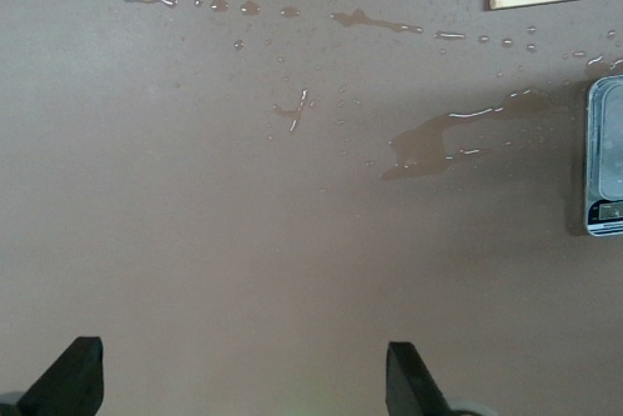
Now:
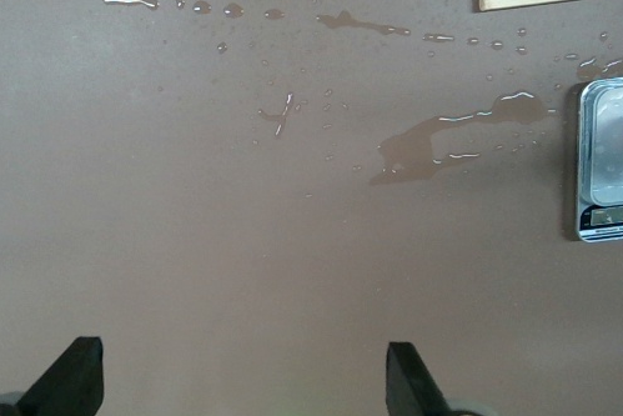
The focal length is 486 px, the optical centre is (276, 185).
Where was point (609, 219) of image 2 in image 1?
[617, 213]
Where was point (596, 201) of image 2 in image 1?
[604, 196]
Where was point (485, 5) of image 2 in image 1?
[495, 4]
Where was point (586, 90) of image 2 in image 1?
[594, 87]
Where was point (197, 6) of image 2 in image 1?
[215, 4]
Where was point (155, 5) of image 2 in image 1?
[173, 3]
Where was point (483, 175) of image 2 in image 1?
[493, 170]
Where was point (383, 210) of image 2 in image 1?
[395, 204]
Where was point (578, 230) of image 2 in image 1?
[586, 224]
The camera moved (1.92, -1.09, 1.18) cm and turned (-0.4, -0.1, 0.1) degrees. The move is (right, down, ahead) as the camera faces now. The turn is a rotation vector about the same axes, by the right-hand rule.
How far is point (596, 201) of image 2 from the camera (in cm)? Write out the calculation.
Match in image 1: (604, 196)
Lens distortion: small
Without the rotation = (604, 196) rotated by (0.4, 0.1, -0.1) degrees = (605, 192)
Parallax in x = 605 − 596 = 9 px, too small to triangulate
Depth ≈ 58.2 cm
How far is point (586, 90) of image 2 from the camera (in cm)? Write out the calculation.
Match in image 1: (594, 87)
Lens distortion: small
Without the rotation = (594, 87) rotated by (0.4, 0.1, -0.1) degrees = (595, 83)
Parallax in x = 595 − 586 = 9 px, too small to triangulate
Depth ≈ 56.1 cm
